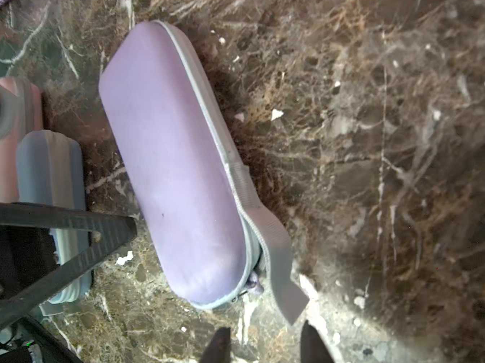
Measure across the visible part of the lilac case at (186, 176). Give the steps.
True span ≈ 17.3 cm
Endpoints: (120, 46), (243, 288)
Span in the image = √((243 − 120)² + (288 − 46)²) = 271 px
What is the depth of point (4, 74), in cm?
42.7
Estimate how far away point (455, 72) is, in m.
0.107
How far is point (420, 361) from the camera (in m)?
0.116
